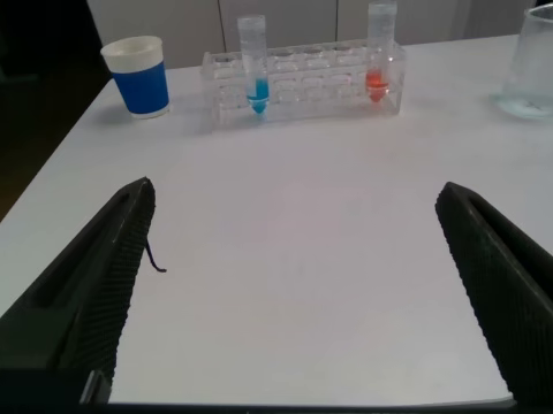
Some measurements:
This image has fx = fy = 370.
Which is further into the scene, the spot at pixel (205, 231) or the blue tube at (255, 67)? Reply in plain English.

The blue tube at (255, 67) is farther.

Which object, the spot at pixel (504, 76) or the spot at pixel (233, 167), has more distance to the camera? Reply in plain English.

The farther one is the spot at pixel (504, 76).

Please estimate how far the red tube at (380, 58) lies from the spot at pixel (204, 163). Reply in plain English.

Around 9.4 inches.

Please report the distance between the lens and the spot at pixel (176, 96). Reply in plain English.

Around 21.8 inches.

